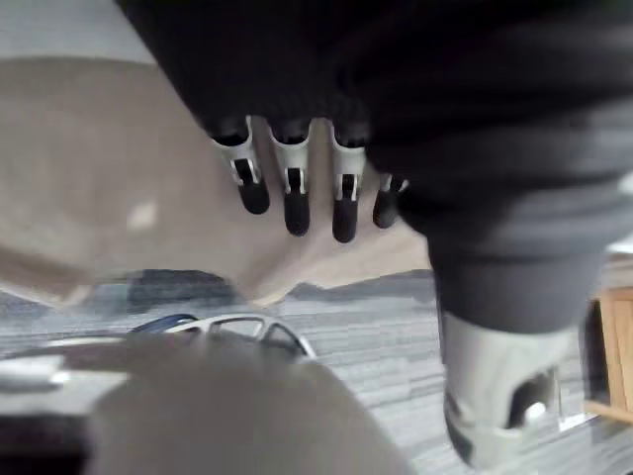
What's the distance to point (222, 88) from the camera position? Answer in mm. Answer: Looks like 61 mm.
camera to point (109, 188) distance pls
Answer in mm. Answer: 138 mm or so.
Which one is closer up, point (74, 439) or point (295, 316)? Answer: Point (74, 439) sits closer.
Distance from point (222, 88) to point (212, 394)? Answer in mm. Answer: 82 mm
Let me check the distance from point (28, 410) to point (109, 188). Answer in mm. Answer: 92 mm or so.
